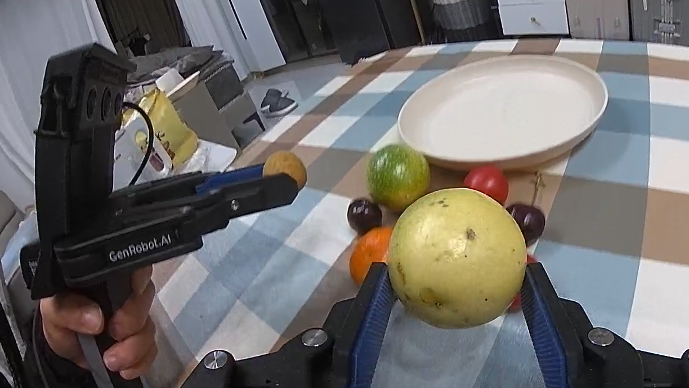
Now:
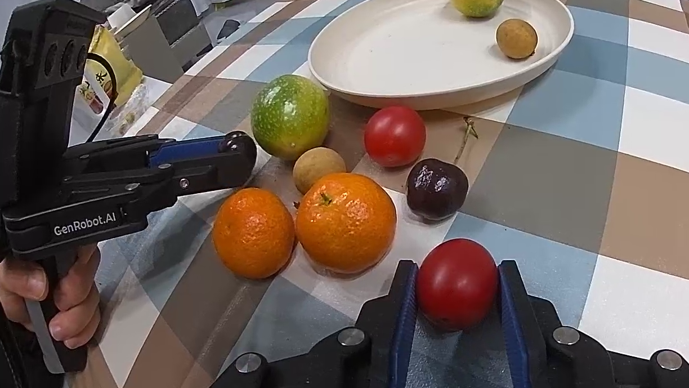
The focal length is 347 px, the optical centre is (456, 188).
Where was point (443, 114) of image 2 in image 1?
[517, 172]
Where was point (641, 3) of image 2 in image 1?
[658, 60]
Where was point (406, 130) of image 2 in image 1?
[495, 184]
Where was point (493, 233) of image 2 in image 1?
[565, 252]
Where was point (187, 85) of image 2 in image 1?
[265, 150]
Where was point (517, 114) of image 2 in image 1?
[571, 168]
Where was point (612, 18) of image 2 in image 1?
[636, 79]
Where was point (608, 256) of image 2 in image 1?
[648, 259]
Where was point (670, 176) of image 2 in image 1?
[688, 200]
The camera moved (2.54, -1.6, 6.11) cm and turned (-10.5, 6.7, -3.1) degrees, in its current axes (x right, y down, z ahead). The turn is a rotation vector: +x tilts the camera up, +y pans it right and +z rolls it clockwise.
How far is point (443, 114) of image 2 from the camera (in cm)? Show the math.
In image 1: (517, 172)
Lens distortion: small
Without the rotation = (517, 172) rotated by (10.5, -6.7, 3.1) degrees = (479, 110)
Parallax in x = 479 - 443 = 36 px
Pixels from centre = 479 - 456 = 23 px
Depth = (focal length * move right - pixels from centre * move ahead) / parallax = (347 * 2.54 - 23 * 6.11) / 36 = (881.38 - 140.53) / 36 = 740.85 / 36 = 20.6 cm
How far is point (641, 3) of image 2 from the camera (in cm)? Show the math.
In image 1: (658, 60)
Lens distortion: too large to triangulate
Estimated depth: about 29.4 cm
